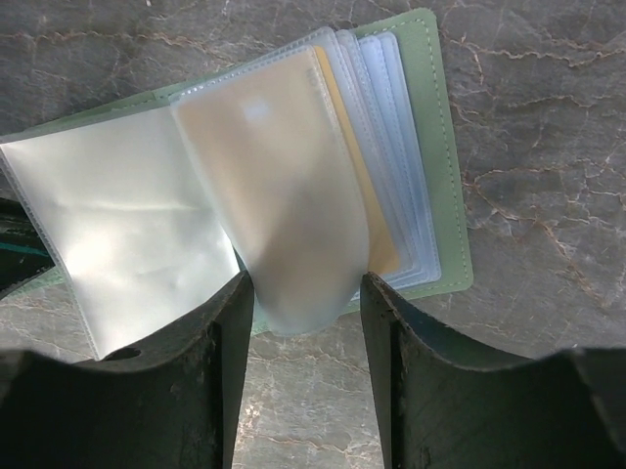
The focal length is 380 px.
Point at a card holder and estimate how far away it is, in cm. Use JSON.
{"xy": [261, 127], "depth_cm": 12.9}
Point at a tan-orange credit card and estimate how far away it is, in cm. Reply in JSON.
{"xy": [383, 253], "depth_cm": 15.0}
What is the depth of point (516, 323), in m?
0.16
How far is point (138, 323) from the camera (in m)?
0.15
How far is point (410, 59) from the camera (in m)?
0.13
